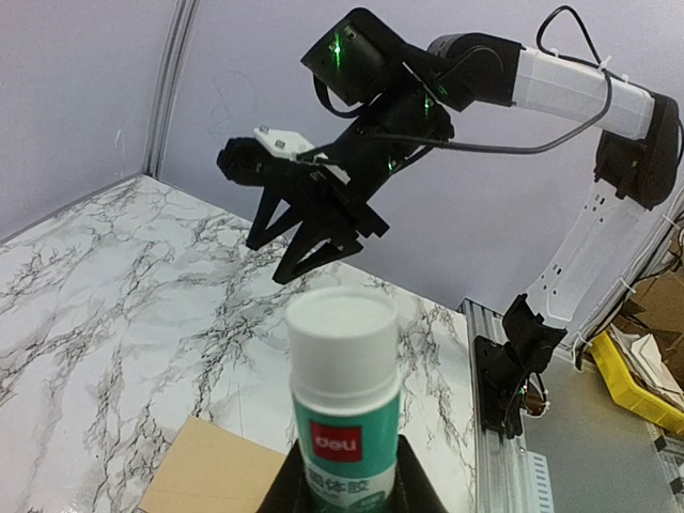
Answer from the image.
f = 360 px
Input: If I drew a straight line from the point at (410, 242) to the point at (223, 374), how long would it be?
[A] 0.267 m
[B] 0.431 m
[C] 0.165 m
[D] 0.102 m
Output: B
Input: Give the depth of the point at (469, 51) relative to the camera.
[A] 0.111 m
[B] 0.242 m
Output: B
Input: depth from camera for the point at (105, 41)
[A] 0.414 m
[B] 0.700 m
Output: A
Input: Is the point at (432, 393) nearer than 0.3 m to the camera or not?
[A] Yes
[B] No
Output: B
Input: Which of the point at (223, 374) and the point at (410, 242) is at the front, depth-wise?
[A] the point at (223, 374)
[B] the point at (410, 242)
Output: A
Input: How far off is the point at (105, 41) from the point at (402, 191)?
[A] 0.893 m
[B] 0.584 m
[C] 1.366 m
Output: B
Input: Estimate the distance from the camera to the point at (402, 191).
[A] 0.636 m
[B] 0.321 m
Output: A
